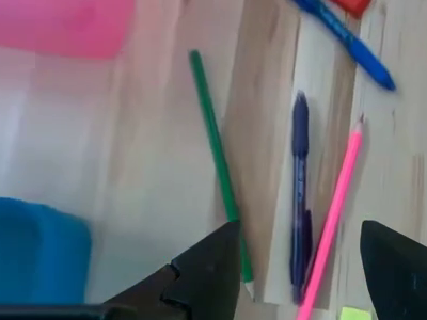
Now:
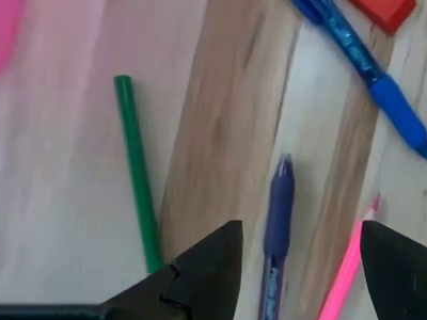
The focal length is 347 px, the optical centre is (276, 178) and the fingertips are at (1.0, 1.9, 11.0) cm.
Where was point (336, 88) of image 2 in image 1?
[328, 52]
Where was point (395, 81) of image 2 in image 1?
[364, 44]
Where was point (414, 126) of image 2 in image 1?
[380, 69]
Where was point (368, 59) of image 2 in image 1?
[346, 31]
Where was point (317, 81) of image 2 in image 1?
[315, 49]
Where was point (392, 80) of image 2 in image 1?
[362, 43]
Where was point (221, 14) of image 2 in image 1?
[252, 11]
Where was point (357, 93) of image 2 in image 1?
[341, 54]
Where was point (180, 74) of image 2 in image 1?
[230, 48]
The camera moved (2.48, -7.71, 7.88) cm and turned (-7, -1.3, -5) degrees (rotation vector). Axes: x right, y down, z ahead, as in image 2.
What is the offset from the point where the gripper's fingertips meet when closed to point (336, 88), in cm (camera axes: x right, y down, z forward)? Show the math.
Same point in image 1: (328, 52)
Lens distortion: small
Corrected for the turn = (328, 52) rotated by (7, 1.3, 5) degrees = (352, 7)
Disparity in y = 7 - 88 = -81 px
Pixels from centre = 7 - 178 = -171 px
Depth = (focal length * move down - pixels from centre * move ahead) / disparity = (347 * (-7.71) - (-171) * 7.88) / (-81) = (-2675.37 - (-1347.48)) / (-81) = -1327.89 / (-81) = 16.4 cm
Right of the camera = (x - centre x) * depth / focal length = (336 - 276) * 16.4 / 347 = 2.8 cm
Down from the camera = (y - centre y) * depth / focal length = (88 - 178) * 16.4 / 347 = -4.3 cm
From the fingertips = (right, down, depth) - fingertips = (2.8, -4.3, 16.4) - (1.0, 1.9, 11.0) = (1.8, -6.2, 5.4) cm
Between the fingers? no
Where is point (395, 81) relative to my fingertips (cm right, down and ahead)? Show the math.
Same point in image 1: (364, 44)
Lens distortion: small
Corrected for the turn = (364, 44) rotated by (7, 1.3, 5) degrees = (392, 1)
Disparity in y = 1 - 81 = -80 px
Pixels from centre = 1 - 178 = -177 px
Depth = (focal length * move down - pixels from centre * move ahead) / disparity = (347 * (-7.71) - (-177) * 7.88) / (-80) = (-2675.37 - (-1394.76)) / (-80) = -1280.61 / (-80) = 16.0 cm
Right of the camera = (x - centre x) * depth / focal length = (395 - 276) * 16.0 / 347 = 5.5 cm
Down from the camera = (y - centre y) * depth / focal length = (81 - 178) * 16.0 / 347 = -4.5 cm
From the fingertips = (right, down, depth) - fingertips = (5.5, -4.5, 16.0) - (1.0, 1.9, 11.0) = (4.5, -6.4, 5.0) cm
Between the fingers? no
